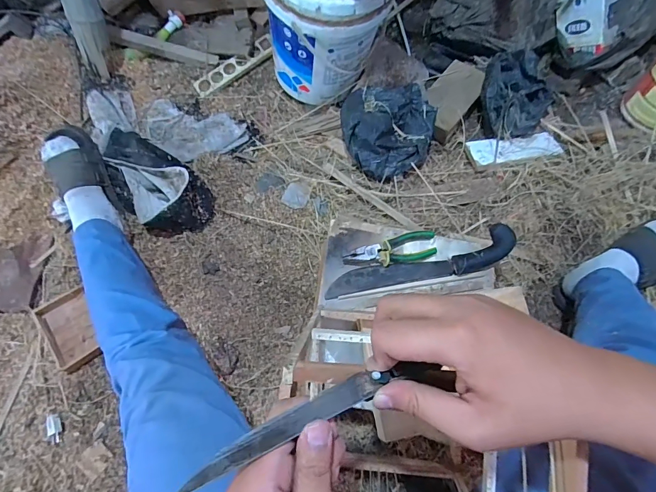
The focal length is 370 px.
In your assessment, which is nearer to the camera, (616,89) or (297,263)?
(297,263)

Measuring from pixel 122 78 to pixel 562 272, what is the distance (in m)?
1.25

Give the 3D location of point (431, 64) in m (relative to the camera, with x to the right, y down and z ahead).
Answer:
(0.294, -0.517, 1.050)

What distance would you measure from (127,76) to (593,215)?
1273 millimetres

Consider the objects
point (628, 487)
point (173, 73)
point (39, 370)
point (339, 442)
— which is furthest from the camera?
point (173, 73)

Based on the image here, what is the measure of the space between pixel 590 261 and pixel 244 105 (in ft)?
3.19

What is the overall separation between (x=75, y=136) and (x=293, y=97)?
0.55 meters

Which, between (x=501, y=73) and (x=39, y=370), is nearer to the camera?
(x=39, y=370)

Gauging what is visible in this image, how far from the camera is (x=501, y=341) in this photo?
213 millimetres

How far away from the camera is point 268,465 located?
0.707 ft

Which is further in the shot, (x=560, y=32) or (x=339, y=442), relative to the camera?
(x=560, y=32)

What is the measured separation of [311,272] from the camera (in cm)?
86.1

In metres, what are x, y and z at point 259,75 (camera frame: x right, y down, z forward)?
(-0.205, -0.507, 1.100)

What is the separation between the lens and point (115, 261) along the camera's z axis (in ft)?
2.38

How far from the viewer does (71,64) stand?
102.8 centimetres

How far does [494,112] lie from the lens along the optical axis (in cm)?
92.1

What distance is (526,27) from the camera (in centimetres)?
100.9

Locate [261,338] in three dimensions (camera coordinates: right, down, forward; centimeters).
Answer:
(-14.8, 20.5, 81.7)

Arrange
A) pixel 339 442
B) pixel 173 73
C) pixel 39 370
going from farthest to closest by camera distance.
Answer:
pixel 173 73 > pixel 39 370 > pixel 339 442

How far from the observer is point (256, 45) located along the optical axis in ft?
3.49

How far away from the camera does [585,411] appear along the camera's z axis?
200mm

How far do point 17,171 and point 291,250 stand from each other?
29.16 inches

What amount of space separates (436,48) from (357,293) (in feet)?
2.69
